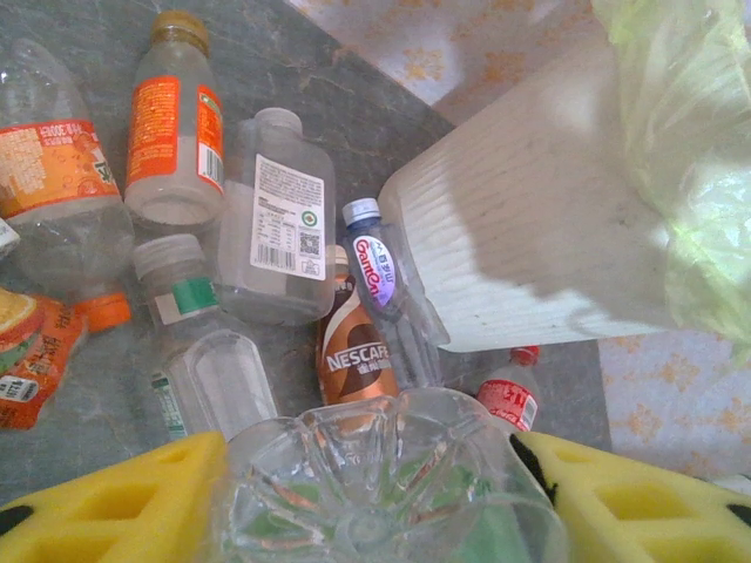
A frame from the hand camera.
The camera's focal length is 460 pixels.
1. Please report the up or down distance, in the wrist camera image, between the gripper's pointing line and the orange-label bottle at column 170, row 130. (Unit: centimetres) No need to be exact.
3 centimeters up
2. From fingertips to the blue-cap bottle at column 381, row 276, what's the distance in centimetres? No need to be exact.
29 centimeters
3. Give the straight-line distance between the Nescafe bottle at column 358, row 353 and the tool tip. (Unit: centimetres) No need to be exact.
25 centimeters
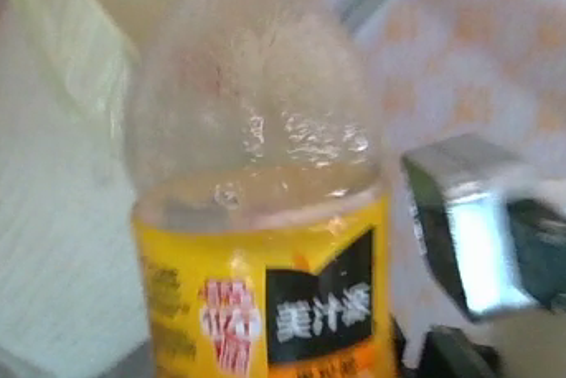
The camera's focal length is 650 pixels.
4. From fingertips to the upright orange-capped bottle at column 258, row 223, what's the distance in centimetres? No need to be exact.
5 centimeters
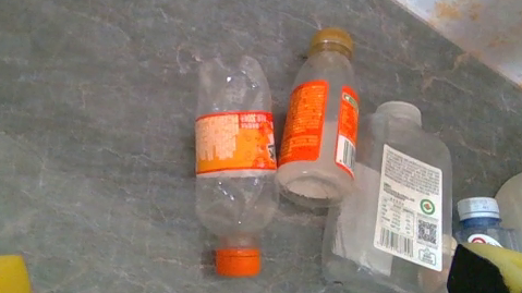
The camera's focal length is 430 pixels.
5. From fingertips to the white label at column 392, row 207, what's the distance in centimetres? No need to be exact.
26 centimeters
